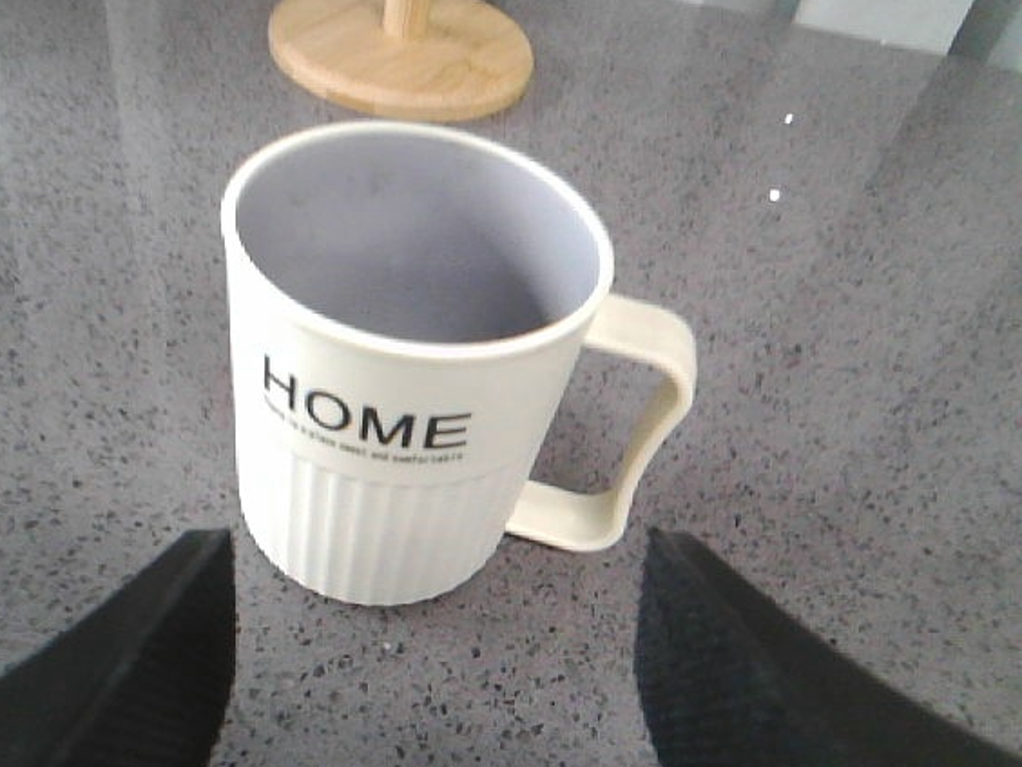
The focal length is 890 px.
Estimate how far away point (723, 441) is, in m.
0.296
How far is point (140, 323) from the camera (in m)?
0.293
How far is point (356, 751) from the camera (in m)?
0.208
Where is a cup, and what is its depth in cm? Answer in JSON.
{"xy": [408, 383], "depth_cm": 16.7}
